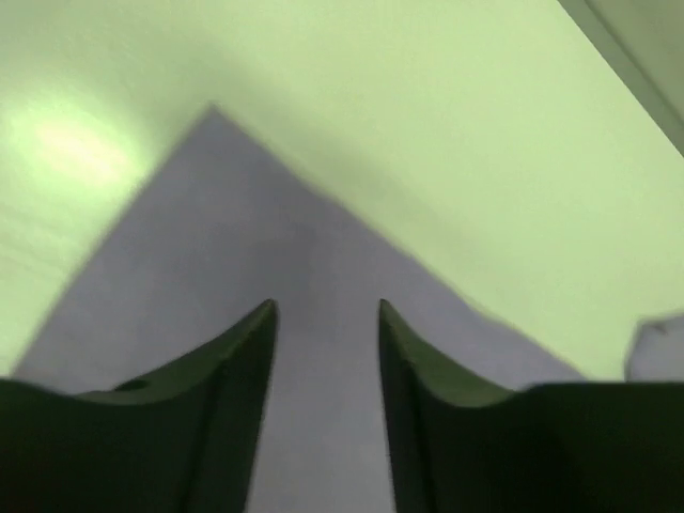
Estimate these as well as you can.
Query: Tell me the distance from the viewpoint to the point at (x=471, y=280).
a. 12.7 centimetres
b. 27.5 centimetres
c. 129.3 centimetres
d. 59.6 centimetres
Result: b
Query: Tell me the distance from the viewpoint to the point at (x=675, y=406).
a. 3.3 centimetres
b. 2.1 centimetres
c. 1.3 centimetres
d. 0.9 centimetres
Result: a
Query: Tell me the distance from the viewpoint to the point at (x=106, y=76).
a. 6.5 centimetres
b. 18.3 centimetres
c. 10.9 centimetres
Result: b
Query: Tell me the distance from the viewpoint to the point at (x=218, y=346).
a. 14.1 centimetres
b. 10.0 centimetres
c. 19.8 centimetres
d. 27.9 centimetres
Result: b
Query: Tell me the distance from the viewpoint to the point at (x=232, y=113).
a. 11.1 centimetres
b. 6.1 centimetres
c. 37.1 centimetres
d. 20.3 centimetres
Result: d
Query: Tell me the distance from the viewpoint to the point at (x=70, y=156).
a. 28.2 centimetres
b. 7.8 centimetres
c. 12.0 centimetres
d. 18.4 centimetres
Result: d
